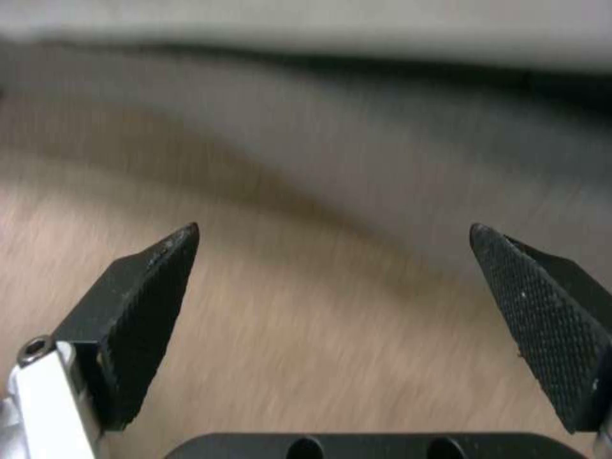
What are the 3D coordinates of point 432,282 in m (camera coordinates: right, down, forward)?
(0.136, 0.047, 0.344)

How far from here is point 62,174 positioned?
0.506 metres

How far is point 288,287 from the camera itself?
0.379 metres

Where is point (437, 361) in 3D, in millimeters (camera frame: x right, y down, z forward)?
(131, 104, 320)

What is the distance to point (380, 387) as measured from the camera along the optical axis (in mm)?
327

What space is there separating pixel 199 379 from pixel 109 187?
0.922ft

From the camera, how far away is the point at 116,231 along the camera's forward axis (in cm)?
45.5

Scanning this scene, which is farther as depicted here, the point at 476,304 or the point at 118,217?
the point at 118,217

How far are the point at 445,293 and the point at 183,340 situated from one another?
1.028ft

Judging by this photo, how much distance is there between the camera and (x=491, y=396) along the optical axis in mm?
301

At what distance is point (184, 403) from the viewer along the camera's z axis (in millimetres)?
360

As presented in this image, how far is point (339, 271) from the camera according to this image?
37.1cm

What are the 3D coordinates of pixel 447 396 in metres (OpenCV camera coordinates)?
(0.137, 0.128, 0.309)

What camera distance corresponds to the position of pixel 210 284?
1.314ft

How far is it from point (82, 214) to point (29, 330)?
0.137 metres

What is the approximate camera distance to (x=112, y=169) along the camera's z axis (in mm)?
488

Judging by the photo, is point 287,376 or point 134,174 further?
point 134,174

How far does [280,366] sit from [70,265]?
34.0 cm

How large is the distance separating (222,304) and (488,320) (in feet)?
0.993
